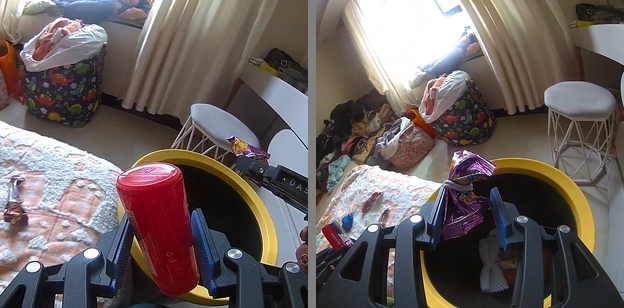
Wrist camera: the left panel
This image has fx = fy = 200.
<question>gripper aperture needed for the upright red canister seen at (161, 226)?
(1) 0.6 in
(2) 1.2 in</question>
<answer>(2) 1.2 in</answer>
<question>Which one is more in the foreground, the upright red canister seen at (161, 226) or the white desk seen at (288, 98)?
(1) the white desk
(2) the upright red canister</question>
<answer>(2) the upright red canister</answer>
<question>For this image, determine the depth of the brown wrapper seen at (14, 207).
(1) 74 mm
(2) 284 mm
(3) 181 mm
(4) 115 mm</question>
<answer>(3) 181 mm</answer>
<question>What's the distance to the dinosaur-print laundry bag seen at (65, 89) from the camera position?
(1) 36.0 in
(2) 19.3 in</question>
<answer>(1) 36.0 in</answer>
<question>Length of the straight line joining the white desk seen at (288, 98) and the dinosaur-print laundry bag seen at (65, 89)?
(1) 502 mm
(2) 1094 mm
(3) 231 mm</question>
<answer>(2) 1094 mm</answer>
